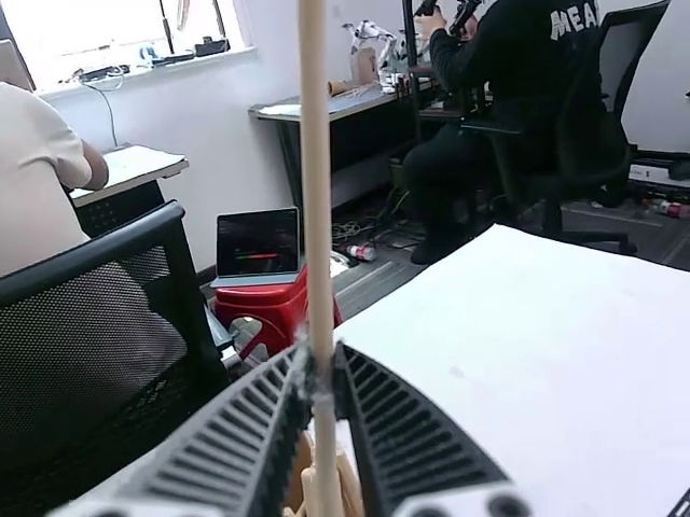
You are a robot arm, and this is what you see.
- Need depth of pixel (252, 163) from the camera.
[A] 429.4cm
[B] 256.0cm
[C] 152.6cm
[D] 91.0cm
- B
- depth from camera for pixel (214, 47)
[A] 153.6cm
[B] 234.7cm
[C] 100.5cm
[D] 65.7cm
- B
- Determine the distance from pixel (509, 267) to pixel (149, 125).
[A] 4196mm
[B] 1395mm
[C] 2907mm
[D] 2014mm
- D
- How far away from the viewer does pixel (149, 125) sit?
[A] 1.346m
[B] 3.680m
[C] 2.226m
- C
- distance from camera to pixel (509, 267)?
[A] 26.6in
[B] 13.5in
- A
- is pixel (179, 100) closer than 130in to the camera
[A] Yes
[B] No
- A
